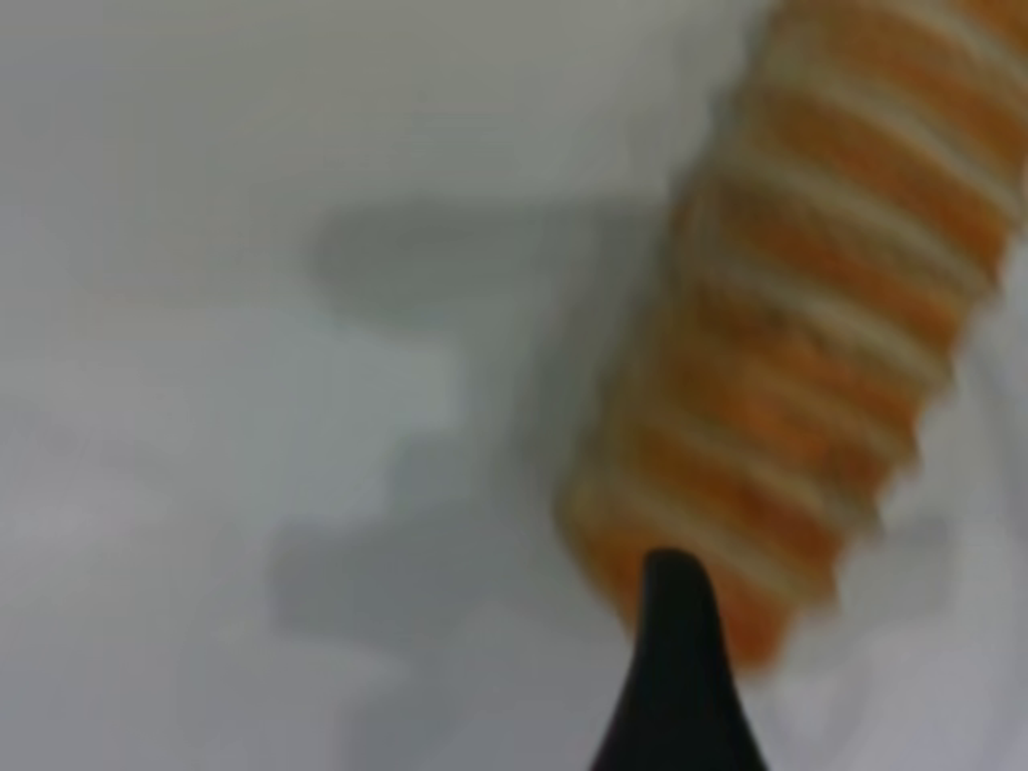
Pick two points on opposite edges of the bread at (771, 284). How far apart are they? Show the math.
Actual span ≈ 6.3 cm
Edge pixels: (667, 235), (952, 369)
Span in pixels = √((952 − 667)² + (369 − 235)²) = 315 px
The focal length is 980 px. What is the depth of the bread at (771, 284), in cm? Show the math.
Distance = focal length × actual span ÷ span in pixels = 980 × 6.3 ÷ 315 = 19.6 cm
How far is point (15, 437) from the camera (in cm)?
22.5
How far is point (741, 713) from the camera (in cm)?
9.1
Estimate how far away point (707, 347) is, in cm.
19.0
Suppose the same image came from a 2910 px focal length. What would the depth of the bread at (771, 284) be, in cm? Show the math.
Distance = focal length × actual span ÷ span in pixels = 2910 × 6.3 ÷ 315 = 58.2 cm
